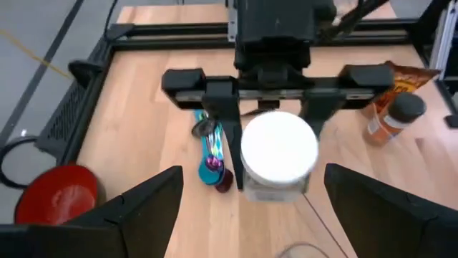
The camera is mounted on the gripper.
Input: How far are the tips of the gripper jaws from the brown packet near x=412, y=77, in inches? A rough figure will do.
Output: 15 inches.
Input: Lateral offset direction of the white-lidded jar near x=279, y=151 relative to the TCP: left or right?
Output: Right.
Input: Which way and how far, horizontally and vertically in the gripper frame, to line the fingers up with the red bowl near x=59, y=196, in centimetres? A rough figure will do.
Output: 27 centimetres to the left and 16 centimetres down.
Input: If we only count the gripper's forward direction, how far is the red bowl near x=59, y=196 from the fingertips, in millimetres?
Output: 200 millimetres.
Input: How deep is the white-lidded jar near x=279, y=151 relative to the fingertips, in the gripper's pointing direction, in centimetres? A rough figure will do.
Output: 3 centimetres.
